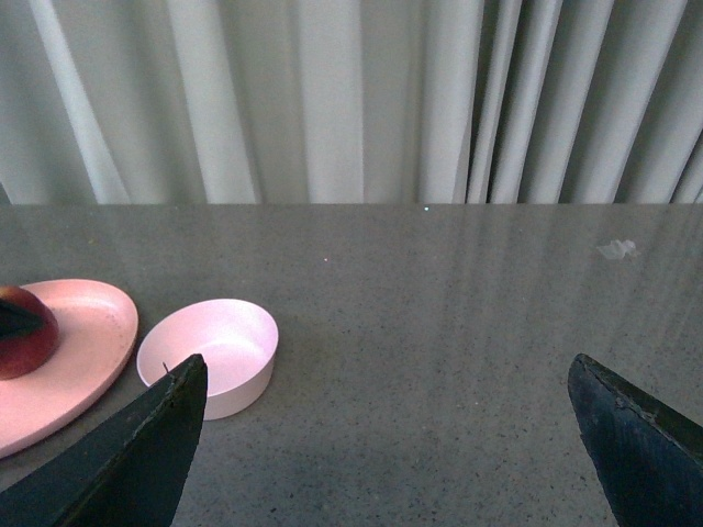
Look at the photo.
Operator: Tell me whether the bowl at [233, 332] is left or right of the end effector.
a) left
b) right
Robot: a
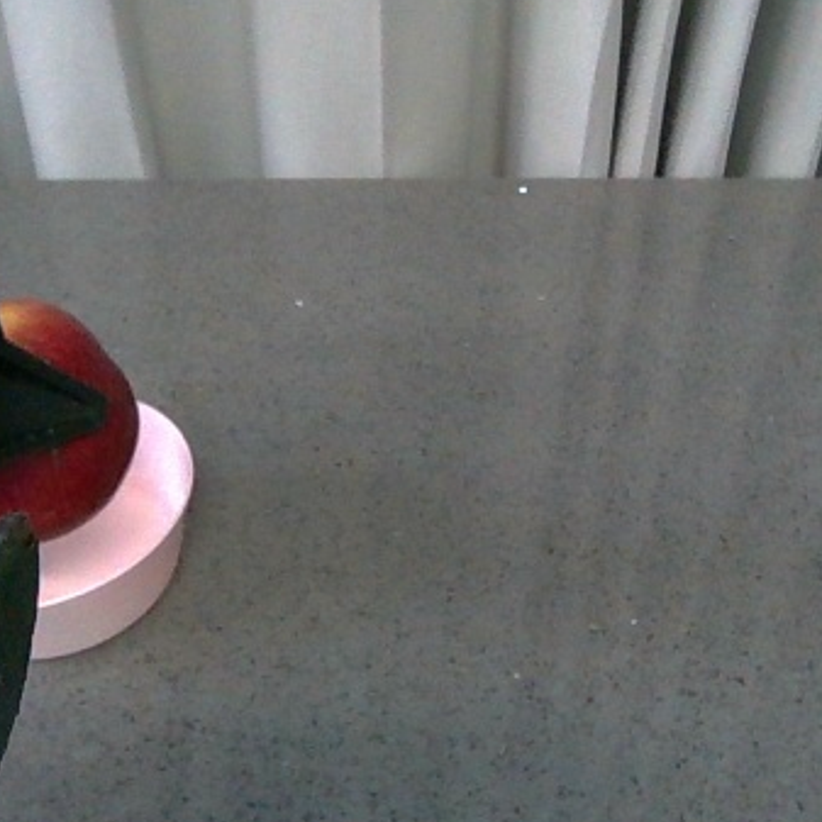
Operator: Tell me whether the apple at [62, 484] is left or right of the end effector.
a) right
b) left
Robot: b
